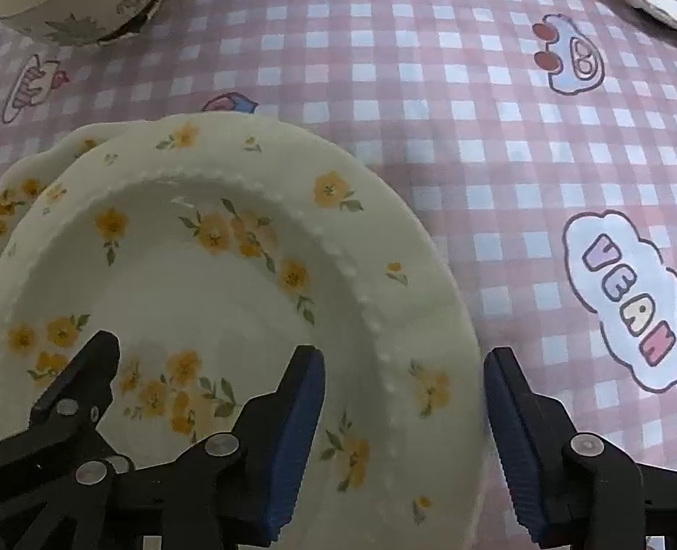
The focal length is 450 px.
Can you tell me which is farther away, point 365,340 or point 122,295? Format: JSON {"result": "point 122,295"}
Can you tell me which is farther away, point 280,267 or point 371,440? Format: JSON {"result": "point 280,267"}
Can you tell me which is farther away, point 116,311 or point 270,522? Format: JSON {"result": "point 116,311"}
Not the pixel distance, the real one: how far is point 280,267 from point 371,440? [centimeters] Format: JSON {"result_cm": 6.0}
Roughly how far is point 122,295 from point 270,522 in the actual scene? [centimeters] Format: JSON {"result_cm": 12.2}
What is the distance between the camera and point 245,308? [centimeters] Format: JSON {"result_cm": 15.3}
